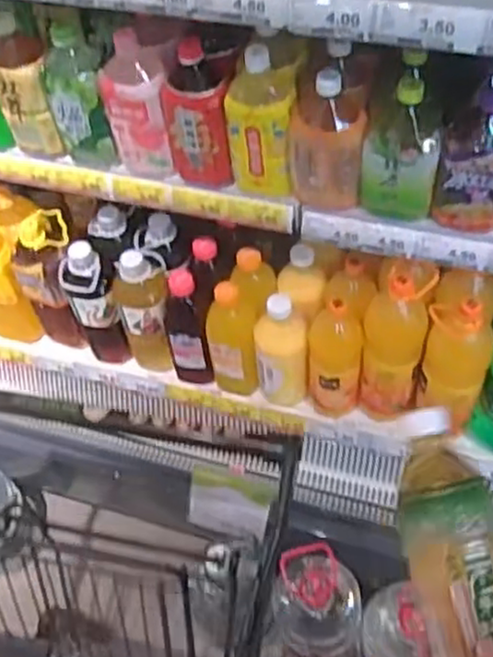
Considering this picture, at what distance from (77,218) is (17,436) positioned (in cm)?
45.1

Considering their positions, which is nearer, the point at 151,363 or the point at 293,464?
the point at 293,464

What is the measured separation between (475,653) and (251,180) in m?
0.704

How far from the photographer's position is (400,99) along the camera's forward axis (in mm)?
815

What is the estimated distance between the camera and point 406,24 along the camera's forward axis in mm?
708

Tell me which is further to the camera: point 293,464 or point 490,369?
point 490,369

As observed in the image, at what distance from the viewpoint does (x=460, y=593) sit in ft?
1.381

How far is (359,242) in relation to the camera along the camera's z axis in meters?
0.978

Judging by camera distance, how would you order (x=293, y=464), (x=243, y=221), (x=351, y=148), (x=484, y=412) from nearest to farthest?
1. (x=293, y=464)
2. (x=351, y=148)
3. (x=243, y=221)
4. (x=484, y=412)

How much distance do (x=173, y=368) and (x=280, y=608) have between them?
1.493 ft

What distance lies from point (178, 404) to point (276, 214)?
46.0cm

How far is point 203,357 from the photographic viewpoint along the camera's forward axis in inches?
47.88

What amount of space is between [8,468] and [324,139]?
37.33 inches

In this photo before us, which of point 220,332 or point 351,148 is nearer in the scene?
point 351,148

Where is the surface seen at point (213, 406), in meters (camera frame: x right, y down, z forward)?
(-0.060, 0.141, 1.274)

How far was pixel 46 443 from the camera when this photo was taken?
142.9 centimetres

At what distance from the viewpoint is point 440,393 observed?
3.515 feet

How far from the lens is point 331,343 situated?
110.7cm

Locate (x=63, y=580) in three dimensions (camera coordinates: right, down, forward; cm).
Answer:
(-19.7, 27.0, 76.6)

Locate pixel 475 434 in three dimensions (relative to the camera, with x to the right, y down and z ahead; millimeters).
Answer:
(376, 174, 1154)

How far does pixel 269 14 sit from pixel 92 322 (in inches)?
25.57

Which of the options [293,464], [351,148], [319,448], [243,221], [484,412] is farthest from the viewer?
[319,448]

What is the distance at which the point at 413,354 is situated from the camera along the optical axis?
106.5cm
